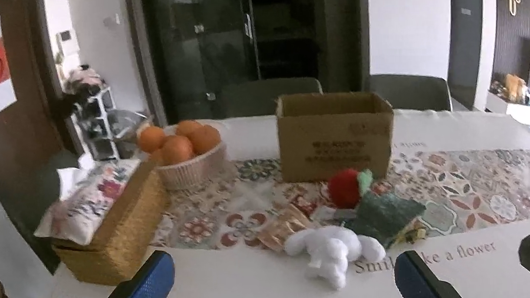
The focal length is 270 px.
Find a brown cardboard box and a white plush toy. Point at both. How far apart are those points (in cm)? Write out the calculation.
Brown cardboard box: pixel (327, 133), depth ≈ 51.1 cm
White plush toy: pixel (331, 247), depth ≈ 34.9 cm
Gap in the image plane ≈ 18.0 cm
Depth gap = 51.1 − 34.9 = 16.2 cm
Straight-line distance = √(gap in the image plane² + depth gap²) = √(18.0² + 16.2²) = 24.2 cm
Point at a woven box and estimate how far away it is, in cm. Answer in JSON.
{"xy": [112, 258], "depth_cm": 34.1}
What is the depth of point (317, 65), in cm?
178.1
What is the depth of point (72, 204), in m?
0.332
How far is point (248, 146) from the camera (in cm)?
74.4
